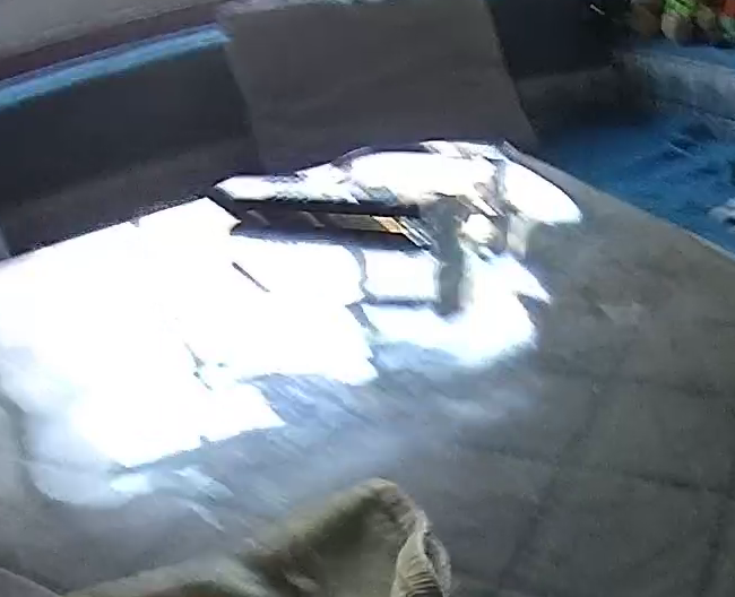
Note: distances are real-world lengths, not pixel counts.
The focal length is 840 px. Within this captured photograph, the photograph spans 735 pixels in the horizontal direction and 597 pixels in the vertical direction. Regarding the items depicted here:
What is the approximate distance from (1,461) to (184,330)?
0.116m

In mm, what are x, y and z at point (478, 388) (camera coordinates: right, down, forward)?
(41, 33, 309)

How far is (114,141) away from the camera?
1.786m

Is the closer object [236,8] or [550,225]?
[550,225]

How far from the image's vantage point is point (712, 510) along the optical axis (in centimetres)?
22.3

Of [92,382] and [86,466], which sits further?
[92,382]

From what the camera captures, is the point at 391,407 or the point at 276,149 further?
the point at 276,149

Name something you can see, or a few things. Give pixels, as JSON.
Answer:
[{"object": "ribbed sleeve cuff", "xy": [421, 588]}]

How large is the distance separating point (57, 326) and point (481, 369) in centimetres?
25.1

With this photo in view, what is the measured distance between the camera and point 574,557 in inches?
8.52

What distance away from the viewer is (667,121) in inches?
70.30

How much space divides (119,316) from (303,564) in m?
0.260

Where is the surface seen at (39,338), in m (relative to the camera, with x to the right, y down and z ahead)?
(-0.178, 0.017, 0.434)

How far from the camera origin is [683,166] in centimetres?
150.4

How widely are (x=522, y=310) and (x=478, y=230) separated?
0.109m

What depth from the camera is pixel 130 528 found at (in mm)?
264

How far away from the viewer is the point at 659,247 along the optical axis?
0.408 m

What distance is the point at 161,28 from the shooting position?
212.0cm
